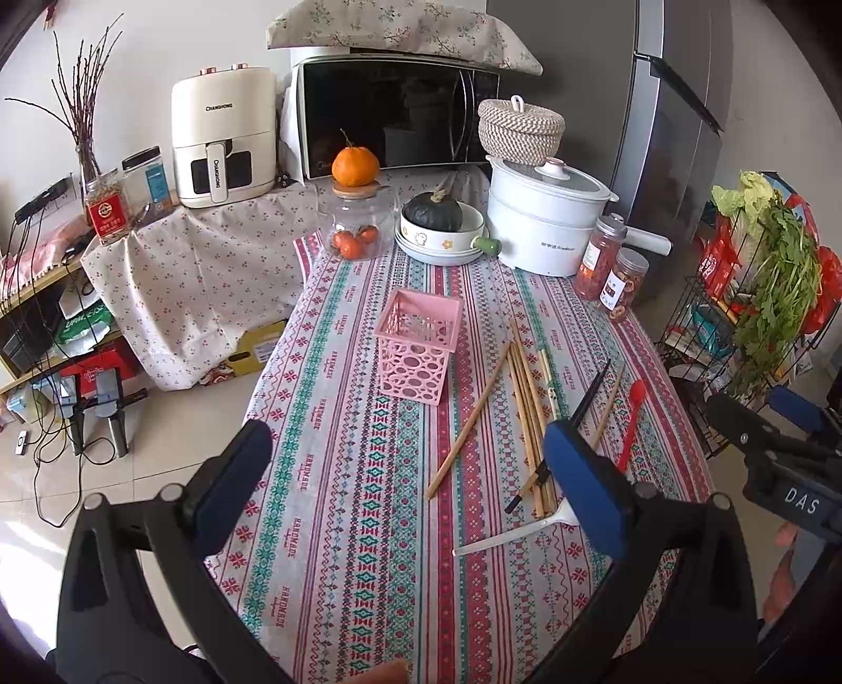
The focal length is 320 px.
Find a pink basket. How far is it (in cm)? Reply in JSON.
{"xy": [404, 364], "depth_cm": 32.0}
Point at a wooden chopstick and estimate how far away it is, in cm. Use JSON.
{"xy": [492, 378], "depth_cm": 37.7}
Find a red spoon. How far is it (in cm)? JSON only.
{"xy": [638, 388], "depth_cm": 35.7}
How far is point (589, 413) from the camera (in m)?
0.345
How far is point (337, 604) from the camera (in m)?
0.192
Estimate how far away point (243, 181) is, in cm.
54.3
